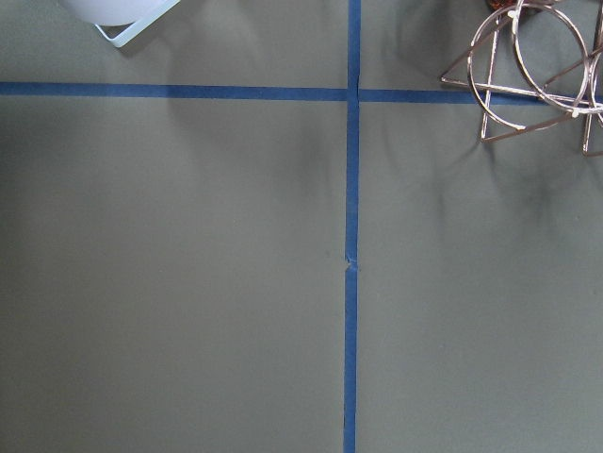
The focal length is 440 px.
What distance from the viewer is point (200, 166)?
34.5 cm

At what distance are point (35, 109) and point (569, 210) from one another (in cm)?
43.5

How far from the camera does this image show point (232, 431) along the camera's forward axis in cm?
35.6

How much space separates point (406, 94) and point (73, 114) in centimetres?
26.2

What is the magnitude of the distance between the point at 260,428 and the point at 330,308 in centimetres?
11.4

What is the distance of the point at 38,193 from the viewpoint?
0.339m

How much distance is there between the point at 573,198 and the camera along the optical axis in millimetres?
362

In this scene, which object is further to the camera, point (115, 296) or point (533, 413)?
point (533, 413)

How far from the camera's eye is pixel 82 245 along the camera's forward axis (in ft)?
1.124

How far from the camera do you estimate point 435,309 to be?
360mm

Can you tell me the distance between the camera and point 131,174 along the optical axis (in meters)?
0.343

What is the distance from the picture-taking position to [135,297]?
0.347 metres

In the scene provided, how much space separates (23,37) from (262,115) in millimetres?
192

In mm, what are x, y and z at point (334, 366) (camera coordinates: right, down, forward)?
(26, 112, 358)

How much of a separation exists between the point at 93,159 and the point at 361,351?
0.262m

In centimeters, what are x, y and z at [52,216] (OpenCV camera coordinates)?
(-19.4, -1.0, 34.1)

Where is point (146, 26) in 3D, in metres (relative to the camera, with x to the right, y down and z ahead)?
(-0.120, -0.156, 0.338)

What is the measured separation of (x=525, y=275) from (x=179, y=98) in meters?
0.314

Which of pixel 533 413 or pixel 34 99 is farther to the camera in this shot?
pixel 533 413

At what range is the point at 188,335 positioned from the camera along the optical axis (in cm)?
35.0
